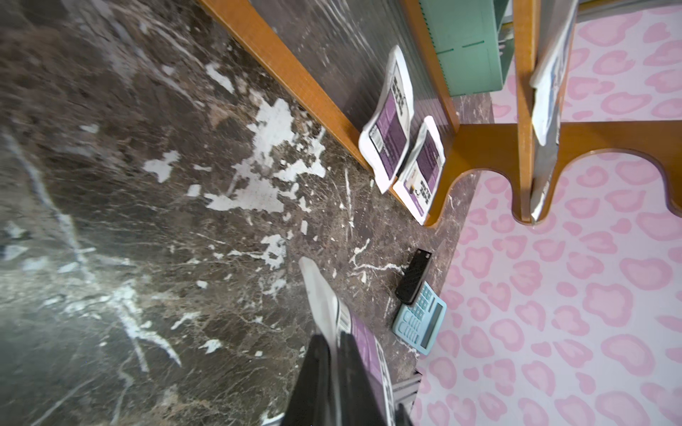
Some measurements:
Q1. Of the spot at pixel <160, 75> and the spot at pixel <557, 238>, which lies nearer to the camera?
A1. the spot at pixel <160, 75>

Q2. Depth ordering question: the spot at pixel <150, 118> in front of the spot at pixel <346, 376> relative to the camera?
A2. no

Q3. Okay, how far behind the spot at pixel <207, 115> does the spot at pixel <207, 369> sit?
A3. 4.0 cm

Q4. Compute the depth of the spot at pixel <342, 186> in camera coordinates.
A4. 28.1 cm

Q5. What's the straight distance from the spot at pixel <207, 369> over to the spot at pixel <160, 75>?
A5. 21.3 cm

